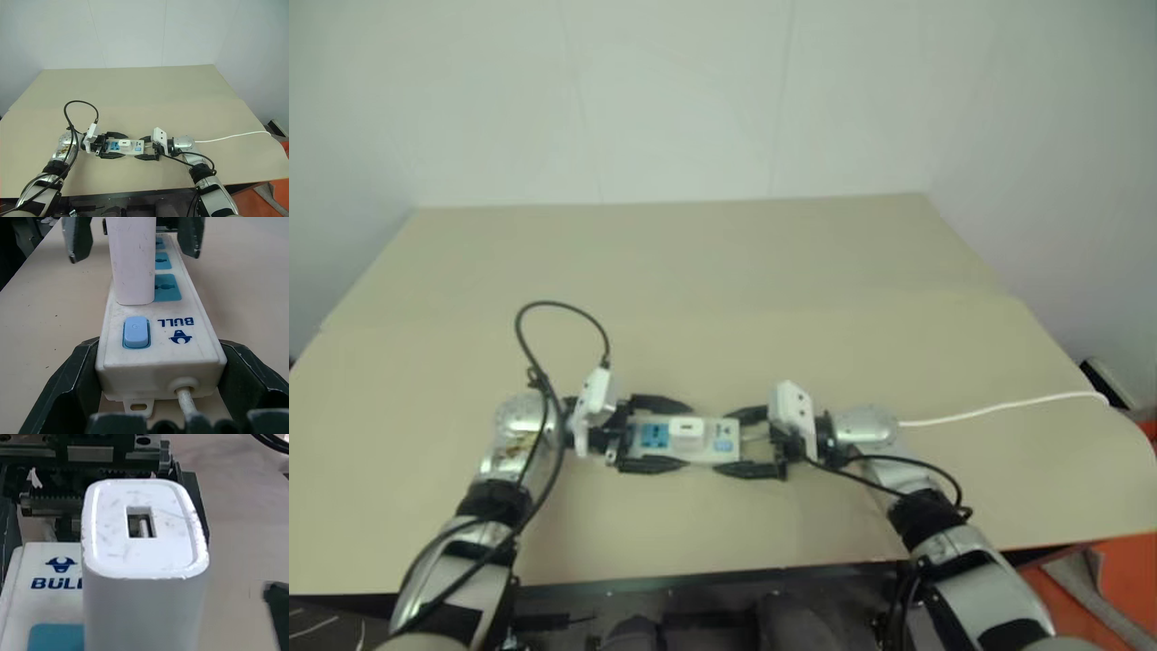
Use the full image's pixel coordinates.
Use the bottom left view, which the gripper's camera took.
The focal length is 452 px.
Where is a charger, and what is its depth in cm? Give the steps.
Pixel: (141, 607)
Opposite edges: (84, 608), (200, 608)
Apparent size = 200 − 84 = 116 px
Real size ≈ 2.1 cm
Depth = focal length × real size ÷ apparent size = 452 × 2.1 ÷ 116 = 8.2 cm
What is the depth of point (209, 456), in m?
0.31
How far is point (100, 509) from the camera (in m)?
0.10
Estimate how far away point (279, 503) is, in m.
0.25
